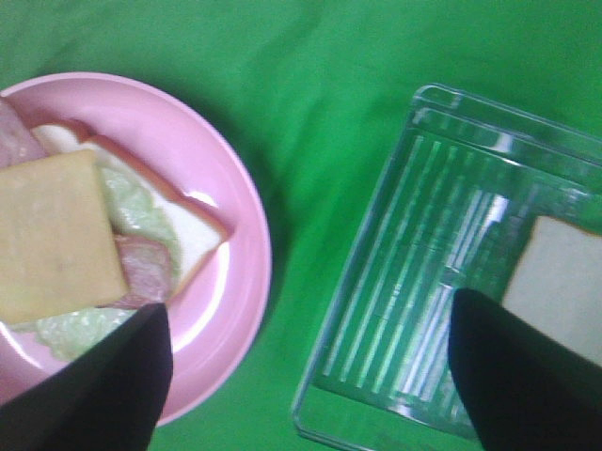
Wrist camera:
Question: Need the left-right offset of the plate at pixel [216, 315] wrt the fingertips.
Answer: 49 millimeters to the left

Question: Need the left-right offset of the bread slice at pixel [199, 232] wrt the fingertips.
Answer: 55 millimeters to the left

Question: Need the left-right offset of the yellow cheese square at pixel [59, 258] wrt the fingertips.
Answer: 131 millimeters to the left

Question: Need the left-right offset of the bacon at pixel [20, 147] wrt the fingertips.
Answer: 150 millimeters to the left

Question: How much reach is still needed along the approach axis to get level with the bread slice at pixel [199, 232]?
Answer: 149 millimeters

